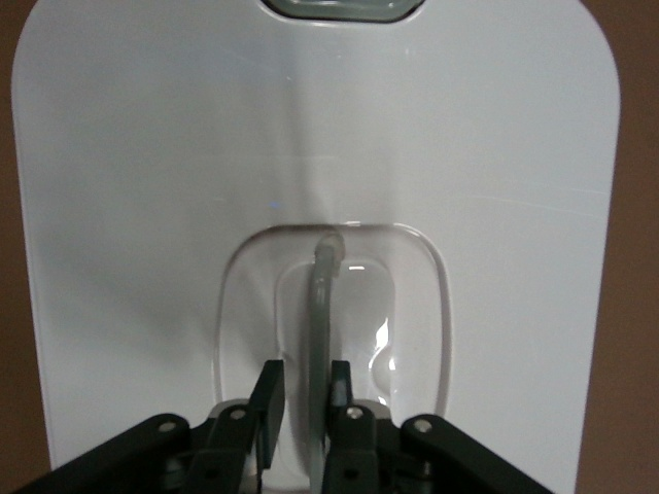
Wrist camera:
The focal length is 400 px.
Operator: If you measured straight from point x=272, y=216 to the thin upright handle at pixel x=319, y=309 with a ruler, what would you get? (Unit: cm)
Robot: Approximately 5 centimeters.
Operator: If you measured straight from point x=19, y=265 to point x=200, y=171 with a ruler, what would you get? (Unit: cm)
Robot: Approximately 9 centimeters.
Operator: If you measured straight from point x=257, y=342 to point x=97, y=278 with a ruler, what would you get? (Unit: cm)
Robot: Approximately 8 centimeters.
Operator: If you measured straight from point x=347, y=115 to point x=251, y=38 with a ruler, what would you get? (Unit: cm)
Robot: Approximately 5 centimeters.
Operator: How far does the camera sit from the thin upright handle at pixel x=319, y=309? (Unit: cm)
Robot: Approximately 17 centimeters.
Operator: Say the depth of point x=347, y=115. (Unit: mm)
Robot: Approximately 170 millimeters.
